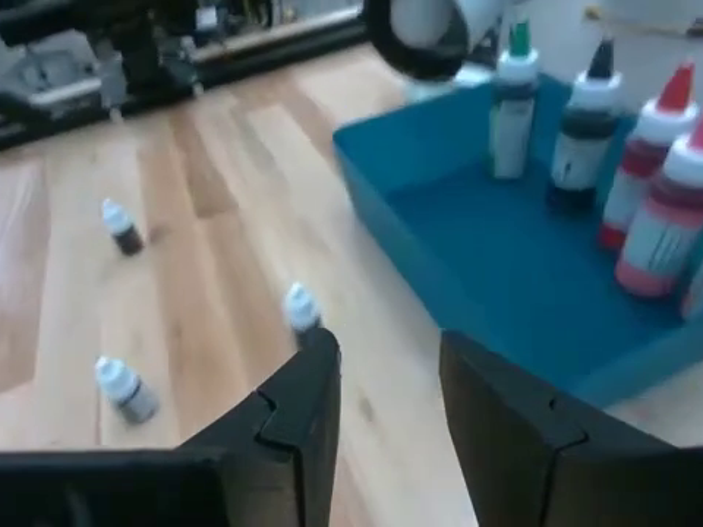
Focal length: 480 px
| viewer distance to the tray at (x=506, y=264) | 334 mm |
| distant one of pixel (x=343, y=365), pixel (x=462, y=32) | Pixel (x=462, y=32) |
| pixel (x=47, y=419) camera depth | 284 mm |
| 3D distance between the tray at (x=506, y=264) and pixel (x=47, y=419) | 310 mm |
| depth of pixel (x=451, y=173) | 422 mm |
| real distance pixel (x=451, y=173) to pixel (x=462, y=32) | 135 mm |
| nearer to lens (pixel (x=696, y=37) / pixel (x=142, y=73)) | Pixel (x=142, y=73) |
